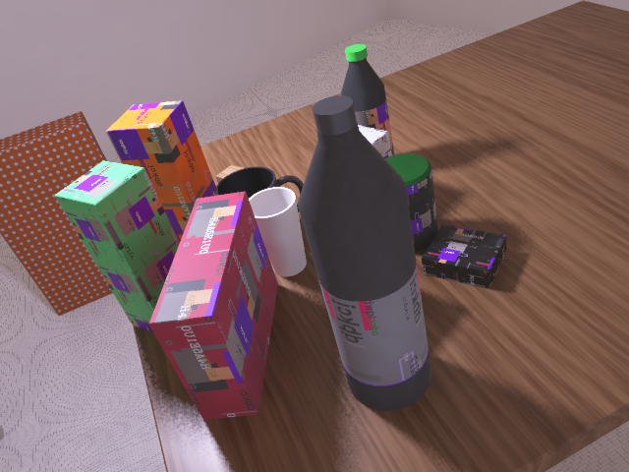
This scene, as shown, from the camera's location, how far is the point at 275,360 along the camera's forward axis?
2.111ft

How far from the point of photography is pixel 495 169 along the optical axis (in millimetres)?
842

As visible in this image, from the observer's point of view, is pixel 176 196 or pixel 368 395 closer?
pixel 368 395

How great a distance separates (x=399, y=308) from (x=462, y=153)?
0.487 meters

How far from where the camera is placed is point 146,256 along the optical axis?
2.142ft

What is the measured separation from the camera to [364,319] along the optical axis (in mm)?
480

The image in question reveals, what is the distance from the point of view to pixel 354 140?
0.411 meters

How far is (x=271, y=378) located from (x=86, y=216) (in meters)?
0.263

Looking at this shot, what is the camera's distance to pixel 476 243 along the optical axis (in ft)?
2.239

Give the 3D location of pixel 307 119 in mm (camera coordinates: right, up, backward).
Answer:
(-14, 228, -1109)

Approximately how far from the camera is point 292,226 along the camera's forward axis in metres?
0.706

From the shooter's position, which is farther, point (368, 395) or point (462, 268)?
point (462, 268)

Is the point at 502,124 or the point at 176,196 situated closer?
the point at 176,196

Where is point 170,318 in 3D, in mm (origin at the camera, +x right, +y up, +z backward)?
(-128, -73, -511)

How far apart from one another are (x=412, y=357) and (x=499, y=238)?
0.234m

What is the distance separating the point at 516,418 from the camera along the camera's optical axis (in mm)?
522

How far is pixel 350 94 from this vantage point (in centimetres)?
81.0

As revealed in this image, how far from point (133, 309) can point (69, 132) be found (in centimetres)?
139.5

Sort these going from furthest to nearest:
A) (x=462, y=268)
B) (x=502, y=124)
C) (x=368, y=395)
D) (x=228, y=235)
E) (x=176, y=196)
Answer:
(x=502, y=124), (x=176, y=196), (x=462, y=268), (x=228, y=235), (x=368, y=395)

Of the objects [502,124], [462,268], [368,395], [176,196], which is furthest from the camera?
[502,124]

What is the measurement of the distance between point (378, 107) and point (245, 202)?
0.933 ft

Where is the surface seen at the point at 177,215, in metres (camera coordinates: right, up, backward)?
(-0.198, 0.029, -0.827)

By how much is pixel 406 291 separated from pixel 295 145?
0.610 meters
